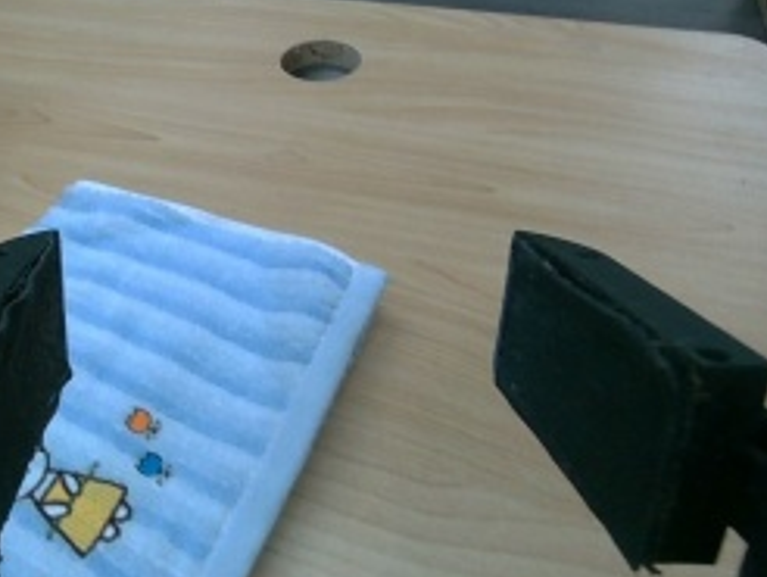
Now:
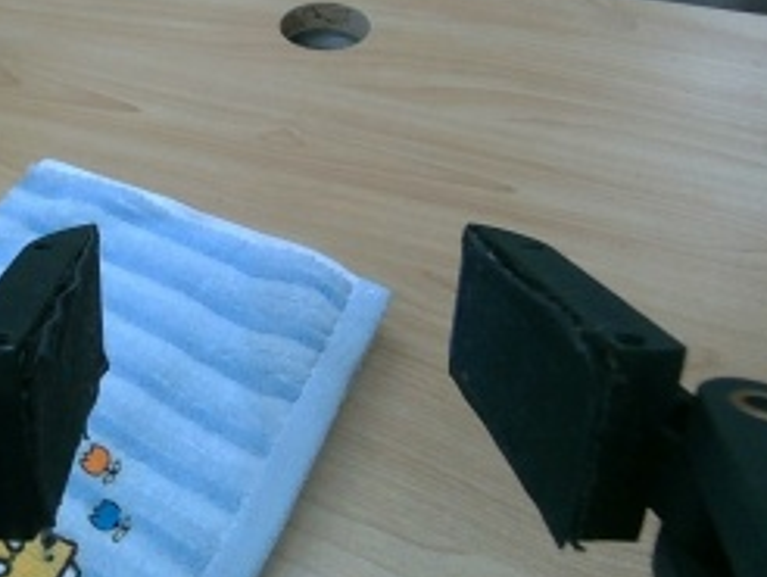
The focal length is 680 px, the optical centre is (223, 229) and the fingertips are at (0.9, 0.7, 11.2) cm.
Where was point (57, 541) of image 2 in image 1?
[109, 485]
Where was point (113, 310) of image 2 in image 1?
[146, 301]
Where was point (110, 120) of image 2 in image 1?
[133, 148]
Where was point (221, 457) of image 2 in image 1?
[246, 414]
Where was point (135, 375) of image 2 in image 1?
[169, 352]
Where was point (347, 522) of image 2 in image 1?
[357, 466]
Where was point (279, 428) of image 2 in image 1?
[295, 386]
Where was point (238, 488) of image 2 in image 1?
[263, 436]
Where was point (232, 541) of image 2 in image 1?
[259, 478]
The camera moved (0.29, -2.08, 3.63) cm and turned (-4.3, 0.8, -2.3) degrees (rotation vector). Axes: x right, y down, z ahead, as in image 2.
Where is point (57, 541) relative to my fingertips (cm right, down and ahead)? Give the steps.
Same point in image 1: (109, 485)
Lens distortion: small
Without the rotation = (109, 485) rotated by (4.3, -0.8, 2.3) degrees = (93, 424)
Parallax in y = 424 - 541 = -117 px
Pixels from centre = 424 - 229 = 195 px
Depth = (focal length · move down - pixels from centre · move ahead) / parallax = (680 · (-2.08) - 195 · 3.63) / (-117) = (-1414.4 - 707.85) / (-117) = -2122.25 / (-117) = 18.1 cm
Right of the camera = (x - centre x) · depth / focal length = (57 - 223) · 18.1 / 680 = -4.4 cm
Down from the camera = (y - centre y) · depth / focal length = (541 - 229) · 18.1 / 680 = 8.3 cm
Offset = (right, down, depth) - fingertips = (-4.4, 8.3, 18.1) - (0.9, 0.7, 11.2) = (-5.3, 7.6, 6.9) cm
Would the fingertips close on that exact spot? no
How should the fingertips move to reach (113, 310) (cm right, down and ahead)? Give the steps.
Same point in image 1: (146, 301)
Lens distortion: small
Without the rotation = (146, 301) rotated by (4.3, -0.8, 2.3) degrees = (135, 246)
Parallax in y = 246 - 310 = -64 px
Pixels from centre = 246 - 229 = 17 px
Depth = (focal length · move down - pixels from centre · move ahead) / parallax = (680 · (-2.08) - 17 · 3.63) / (-64) = (-1414.4 - 61.71) / (-64) = -1476.11 / (-64) = 23.1 cm
Right of the camera = (x - centre x) · depth / focal length = (113 - 223) · 23.1 / 680 = -3.7 cm
Down from the camera = (y - centre y) · depth / focal length = (310 - 229) · 23.1 / 680 = 2.8 cm
Offset = (right, down, depth) - fingertips = (-3.7, 2.8, 23.1) - (0.9, 0.7, 11.2) = (-4.6, 2.1, 11.9) cm
Would the fingertips close on that exact spot? no
